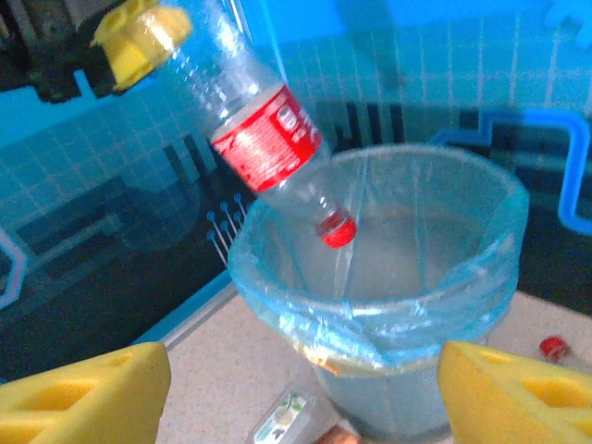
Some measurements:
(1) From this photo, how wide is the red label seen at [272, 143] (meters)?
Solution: I'd say 0.060 m.
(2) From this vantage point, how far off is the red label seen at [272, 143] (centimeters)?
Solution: Looks like 23.1 cm.
